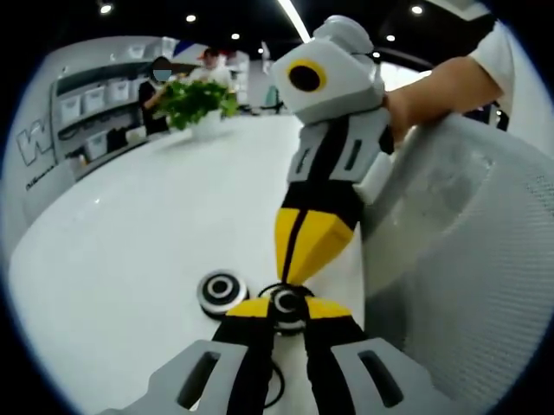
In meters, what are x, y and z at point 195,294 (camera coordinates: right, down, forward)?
(-0.081, 0.076, 0.143)

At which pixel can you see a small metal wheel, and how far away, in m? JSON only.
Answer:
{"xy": [286, 301], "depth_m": 0.120}

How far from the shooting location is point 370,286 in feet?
0.56

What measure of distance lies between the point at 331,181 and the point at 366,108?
0.06 meters

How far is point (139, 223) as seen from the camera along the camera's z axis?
22.6 cm

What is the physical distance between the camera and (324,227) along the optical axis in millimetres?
97

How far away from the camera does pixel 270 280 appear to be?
162 mm

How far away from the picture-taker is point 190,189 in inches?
12.42

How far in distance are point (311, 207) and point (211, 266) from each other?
122mm

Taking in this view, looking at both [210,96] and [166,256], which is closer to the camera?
[166,256]

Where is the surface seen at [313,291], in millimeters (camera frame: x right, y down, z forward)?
(27, 71, 151)

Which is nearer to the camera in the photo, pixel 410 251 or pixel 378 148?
pixel 378 148

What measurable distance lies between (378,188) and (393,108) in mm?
102

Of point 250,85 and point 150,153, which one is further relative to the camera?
point 250,85

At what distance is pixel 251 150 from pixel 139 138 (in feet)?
7.33

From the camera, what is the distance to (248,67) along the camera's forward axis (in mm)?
3482

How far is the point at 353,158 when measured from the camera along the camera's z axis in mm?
107

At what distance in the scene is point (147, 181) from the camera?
36.6cm
